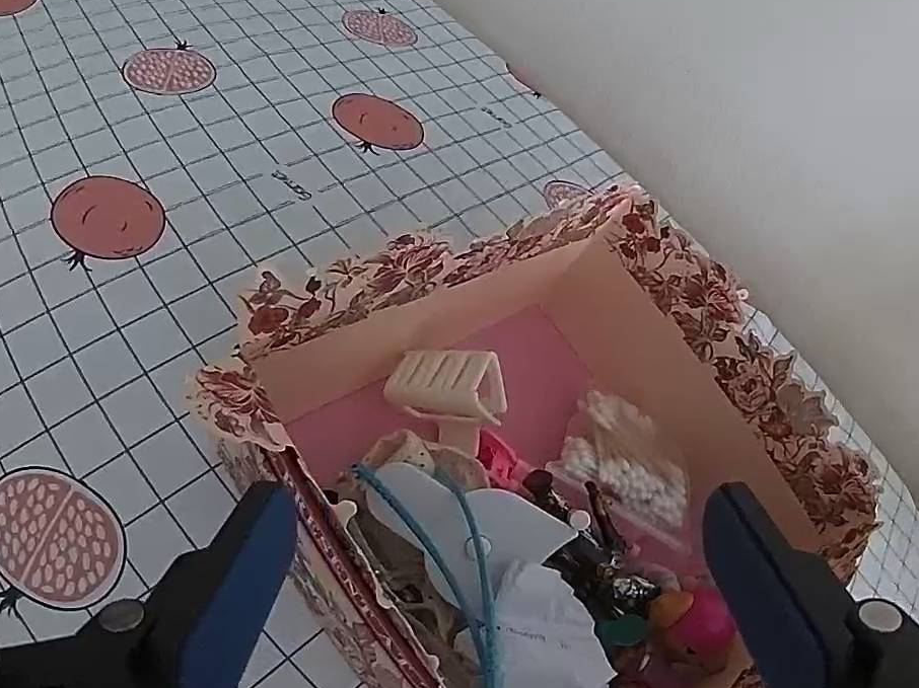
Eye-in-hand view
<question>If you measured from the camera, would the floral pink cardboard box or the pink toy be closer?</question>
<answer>the pink toy</answer>
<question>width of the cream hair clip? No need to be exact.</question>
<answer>6 cm</answer>
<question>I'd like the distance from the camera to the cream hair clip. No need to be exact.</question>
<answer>30 cm</answer>
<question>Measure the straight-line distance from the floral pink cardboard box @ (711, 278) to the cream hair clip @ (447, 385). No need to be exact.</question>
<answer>15 cm</answer>
